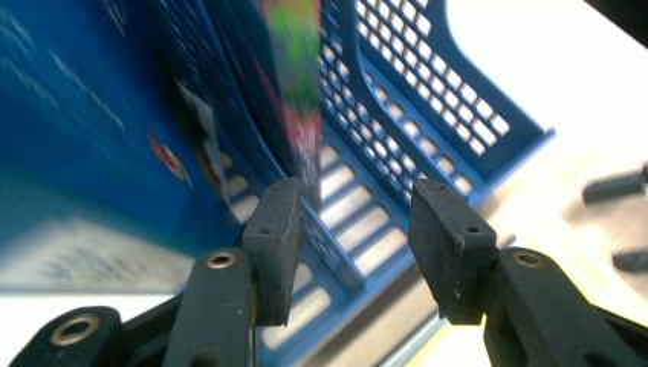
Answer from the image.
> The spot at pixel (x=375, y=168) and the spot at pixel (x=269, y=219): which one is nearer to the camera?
spot at pixel (x=269, y=219)
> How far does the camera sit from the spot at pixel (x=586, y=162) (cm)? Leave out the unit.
32.9
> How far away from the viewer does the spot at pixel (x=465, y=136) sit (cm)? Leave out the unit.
29.5
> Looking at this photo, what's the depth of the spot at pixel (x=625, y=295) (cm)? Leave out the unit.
28.1
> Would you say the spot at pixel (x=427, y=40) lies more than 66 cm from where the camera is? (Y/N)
N
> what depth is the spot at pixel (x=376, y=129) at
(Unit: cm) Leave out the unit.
25.5
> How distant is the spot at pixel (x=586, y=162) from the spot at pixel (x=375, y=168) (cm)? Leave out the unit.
22.3
